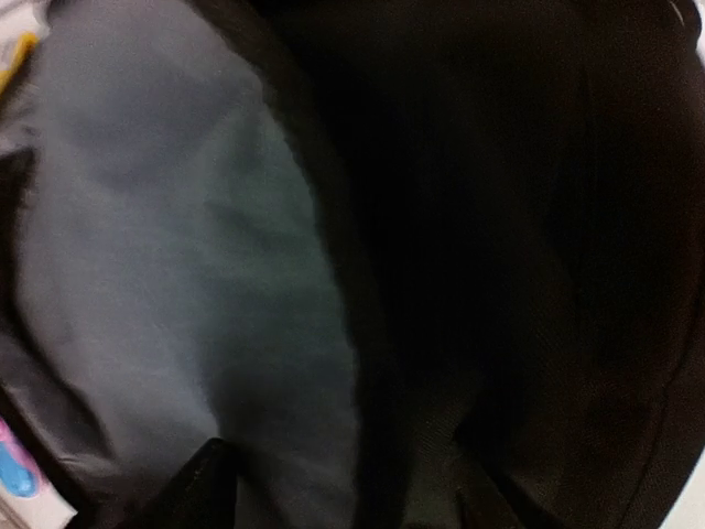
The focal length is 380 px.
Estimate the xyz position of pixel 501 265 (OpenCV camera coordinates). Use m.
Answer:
(0.042, 0.000, 0.095)

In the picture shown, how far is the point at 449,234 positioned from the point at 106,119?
12.0 cm

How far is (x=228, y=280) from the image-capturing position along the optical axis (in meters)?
0.096

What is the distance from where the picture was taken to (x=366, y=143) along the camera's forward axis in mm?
104

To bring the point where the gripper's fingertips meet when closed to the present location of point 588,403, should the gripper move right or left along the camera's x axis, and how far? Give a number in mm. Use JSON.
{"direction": "right", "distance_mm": 70}

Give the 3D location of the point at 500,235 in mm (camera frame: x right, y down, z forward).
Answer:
(42, -8, 95)

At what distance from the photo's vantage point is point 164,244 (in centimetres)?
10.4

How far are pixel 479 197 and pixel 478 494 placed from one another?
0.073 metres

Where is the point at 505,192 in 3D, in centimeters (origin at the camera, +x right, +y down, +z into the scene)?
(4.3, -2.0, 9.5)

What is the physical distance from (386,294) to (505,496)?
0.056 m

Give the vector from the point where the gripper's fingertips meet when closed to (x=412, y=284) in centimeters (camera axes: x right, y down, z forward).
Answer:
(1.5, -4.6, 0.2)

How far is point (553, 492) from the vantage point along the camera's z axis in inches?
3.24

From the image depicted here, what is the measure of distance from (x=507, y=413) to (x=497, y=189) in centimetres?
6.1

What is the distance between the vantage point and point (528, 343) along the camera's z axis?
3.65 inches

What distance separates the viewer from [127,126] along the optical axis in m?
0.106

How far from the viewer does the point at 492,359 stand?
0.312 ft

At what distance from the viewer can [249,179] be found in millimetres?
94

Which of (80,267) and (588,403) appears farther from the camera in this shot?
(80,267)

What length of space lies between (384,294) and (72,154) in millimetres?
127

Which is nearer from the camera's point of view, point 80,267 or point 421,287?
point 421,287

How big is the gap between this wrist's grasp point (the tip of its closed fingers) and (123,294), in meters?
0.089

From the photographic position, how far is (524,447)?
9.2cm
